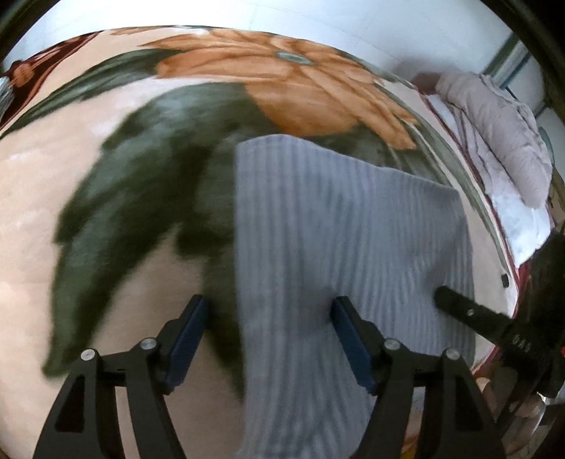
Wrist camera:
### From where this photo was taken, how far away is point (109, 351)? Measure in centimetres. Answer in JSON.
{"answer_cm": 7.7}

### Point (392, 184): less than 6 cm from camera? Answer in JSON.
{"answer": false}

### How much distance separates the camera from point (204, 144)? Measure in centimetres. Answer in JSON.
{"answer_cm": 13.8}

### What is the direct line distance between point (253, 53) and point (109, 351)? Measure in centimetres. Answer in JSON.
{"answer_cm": 38.0}

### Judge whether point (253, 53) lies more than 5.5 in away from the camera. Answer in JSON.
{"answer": true}

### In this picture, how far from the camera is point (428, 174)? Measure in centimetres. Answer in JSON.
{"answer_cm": 24.7}

